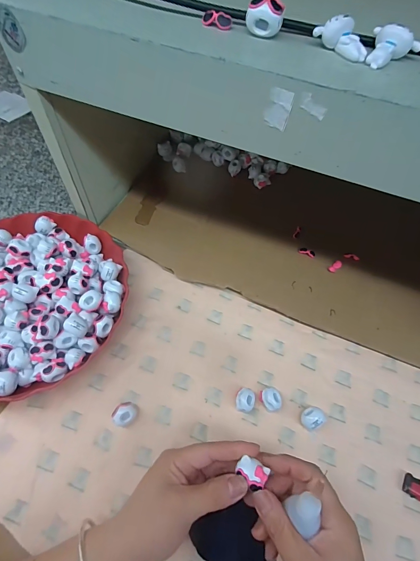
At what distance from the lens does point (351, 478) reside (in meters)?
0.325

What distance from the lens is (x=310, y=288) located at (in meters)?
0.415

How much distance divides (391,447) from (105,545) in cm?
29.9

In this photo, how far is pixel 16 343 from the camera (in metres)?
0.330

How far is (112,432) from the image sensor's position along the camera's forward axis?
335mm

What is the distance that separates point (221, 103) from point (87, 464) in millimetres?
360

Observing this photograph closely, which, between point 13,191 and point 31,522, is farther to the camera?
point 13,191

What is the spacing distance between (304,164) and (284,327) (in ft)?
0.745

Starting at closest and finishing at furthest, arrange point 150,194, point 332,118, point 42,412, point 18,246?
point 332,118 → point 42,412 → point 18,246 → point 150,194

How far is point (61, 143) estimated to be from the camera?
0.335 meters

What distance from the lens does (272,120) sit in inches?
8.68

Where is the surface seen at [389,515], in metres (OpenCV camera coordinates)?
(0.180, 0.235, 0.307)

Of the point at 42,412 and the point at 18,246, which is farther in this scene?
the point at 18,246

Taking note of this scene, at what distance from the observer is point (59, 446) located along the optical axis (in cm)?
32.4

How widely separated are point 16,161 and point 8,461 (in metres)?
0.476

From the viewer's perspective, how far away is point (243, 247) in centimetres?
45.1

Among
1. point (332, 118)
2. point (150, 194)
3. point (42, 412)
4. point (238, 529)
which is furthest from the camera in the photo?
point (150, 194)

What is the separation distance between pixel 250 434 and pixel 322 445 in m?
0.080

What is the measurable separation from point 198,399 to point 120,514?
0.132 metres

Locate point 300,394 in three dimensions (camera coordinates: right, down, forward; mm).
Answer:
(107, 135, 365)

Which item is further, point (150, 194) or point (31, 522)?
point (150, 194)

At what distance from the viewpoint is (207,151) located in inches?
20.97

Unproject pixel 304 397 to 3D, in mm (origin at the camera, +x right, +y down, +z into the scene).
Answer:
(112, 138, 363)
